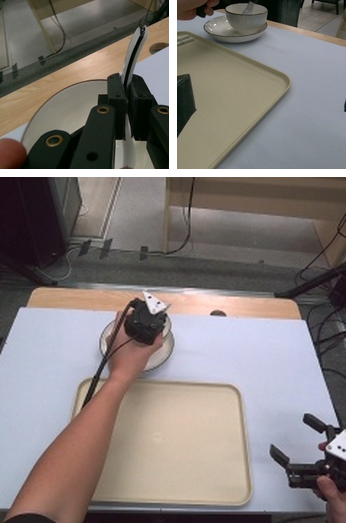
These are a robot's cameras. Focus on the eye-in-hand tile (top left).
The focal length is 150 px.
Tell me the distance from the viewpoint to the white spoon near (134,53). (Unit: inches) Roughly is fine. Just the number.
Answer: 3
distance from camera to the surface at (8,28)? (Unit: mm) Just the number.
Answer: 2117
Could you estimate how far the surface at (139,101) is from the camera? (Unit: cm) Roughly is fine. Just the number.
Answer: 7
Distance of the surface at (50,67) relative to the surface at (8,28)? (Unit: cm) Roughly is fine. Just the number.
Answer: 113
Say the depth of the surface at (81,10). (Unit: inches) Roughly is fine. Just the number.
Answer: 78
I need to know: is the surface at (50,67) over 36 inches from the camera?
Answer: yes
